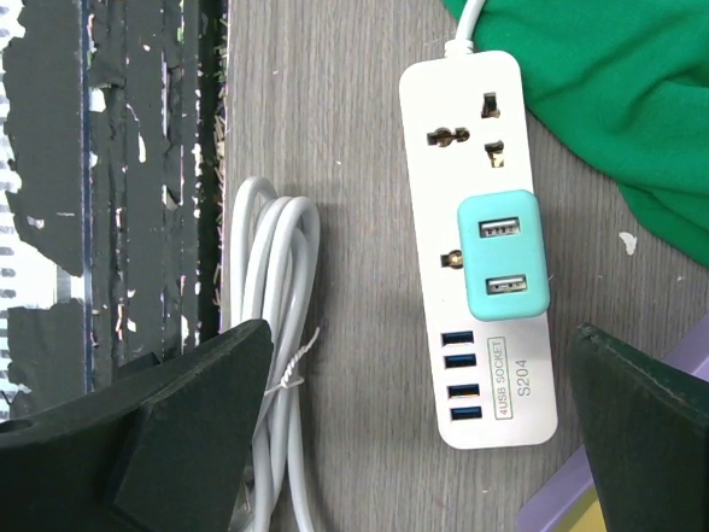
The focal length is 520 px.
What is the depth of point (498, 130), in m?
0.204
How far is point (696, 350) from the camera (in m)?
0.209
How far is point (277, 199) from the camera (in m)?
0.216
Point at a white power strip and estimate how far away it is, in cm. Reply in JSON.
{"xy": [462, 92], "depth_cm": 20.5}
